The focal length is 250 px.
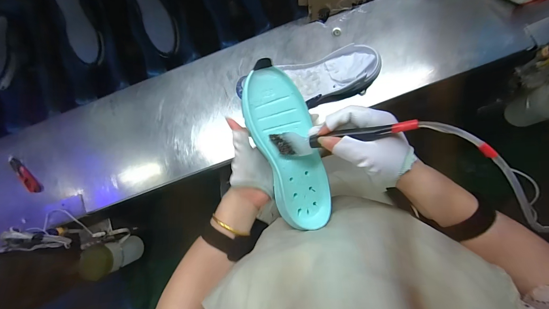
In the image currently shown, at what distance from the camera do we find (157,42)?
588 millimetres

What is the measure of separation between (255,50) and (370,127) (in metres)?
0.345

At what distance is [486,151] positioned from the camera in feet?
0.807

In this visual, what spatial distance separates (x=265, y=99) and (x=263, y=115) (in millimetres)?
20

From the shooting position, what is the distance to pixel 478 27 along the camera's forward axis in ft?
1.573

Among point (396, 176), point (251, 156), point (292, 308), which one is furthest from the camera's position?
point (251, 156)

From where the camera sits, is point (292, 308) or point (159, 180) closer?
point (292, 308)

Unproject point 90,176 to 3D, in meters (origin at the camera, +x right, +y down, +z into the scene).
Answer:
(-0.397, 0.048, 0.533)

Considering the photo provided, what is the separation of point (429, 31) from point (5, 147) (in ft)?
3.114

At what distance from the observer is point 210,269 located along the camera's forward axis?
1.050ft

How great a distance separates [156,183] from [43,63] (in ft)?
1.489

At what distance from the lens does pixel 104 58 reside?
0.615 metres

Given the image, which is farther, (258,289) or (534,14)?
(534,14)

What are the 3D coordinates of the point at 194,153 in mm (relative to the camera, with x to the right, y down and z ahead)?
(-168, -2, 516)

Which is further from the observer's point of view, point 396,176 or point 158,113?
point 158,113

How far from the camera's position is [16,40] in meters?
0.604

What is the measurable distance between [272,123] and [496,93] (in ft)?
1.915

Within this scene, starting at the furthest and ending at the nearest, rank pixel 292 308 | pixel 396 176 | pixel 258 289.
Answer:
pixel 396 176
pixel 258 289
pixel 292 308

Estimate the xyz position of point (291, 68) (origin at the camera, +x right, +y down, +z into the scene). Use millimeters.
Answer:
(34, -170, 489)

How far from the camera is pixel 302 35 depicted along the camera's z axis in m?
0.524

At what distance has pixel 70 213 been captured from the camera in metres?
0.526

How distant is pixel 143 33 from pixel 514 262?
2.493ft

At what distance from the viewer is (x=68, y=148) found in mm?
550
